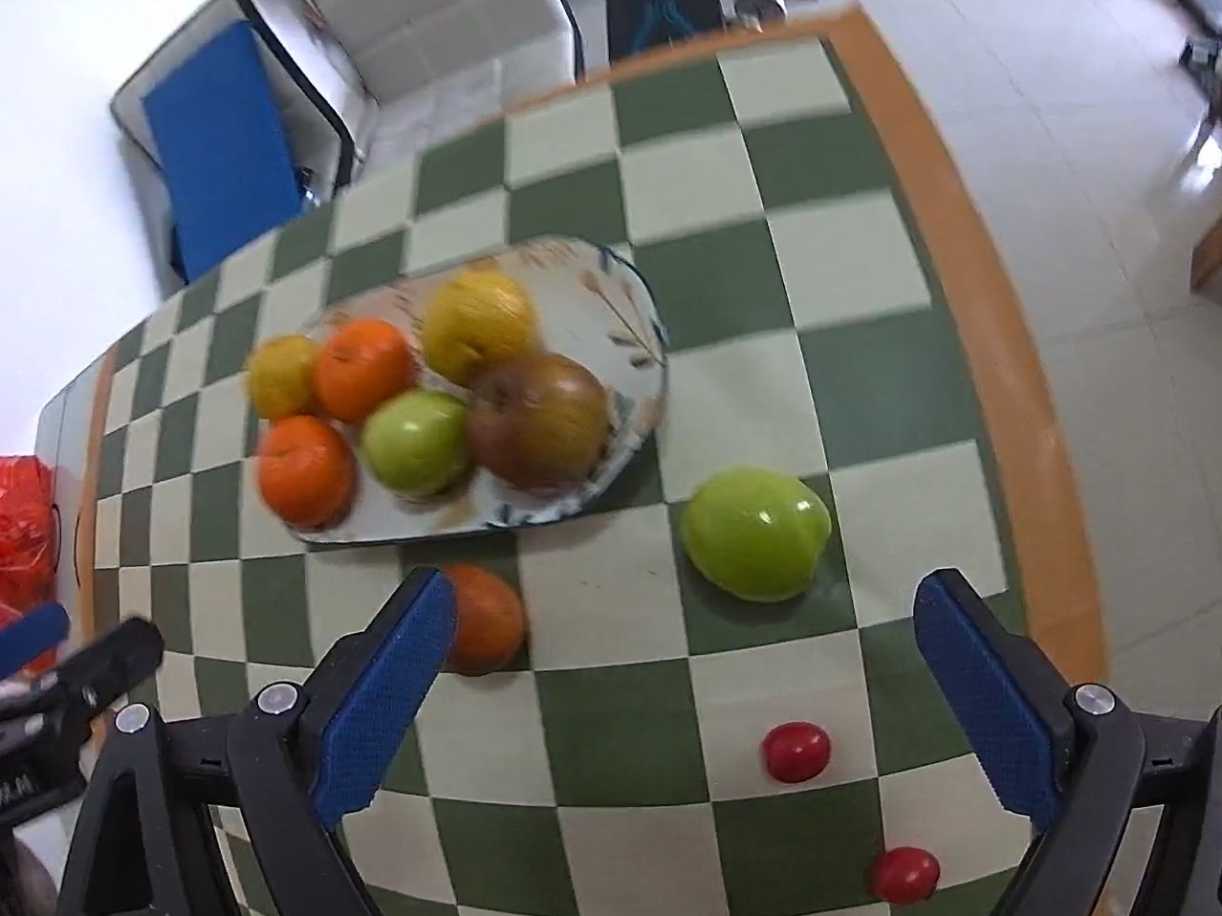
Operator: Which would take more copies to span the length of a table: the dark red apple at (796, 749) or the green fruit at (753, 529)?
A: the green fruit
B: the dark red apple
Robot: B
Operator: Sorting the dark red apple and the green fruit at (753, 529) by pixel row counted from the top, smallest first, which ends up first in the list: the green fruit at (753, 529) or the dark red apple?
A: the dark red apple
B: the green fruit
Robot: B
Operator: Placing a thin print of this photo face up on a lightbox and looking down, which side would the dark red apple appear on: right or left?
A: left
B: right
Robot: B
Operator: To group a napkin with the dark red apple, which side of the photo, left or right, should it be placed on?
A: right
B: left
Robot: A
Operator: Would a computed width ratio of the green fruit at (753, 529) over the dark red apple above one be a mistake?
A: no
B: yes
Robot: A
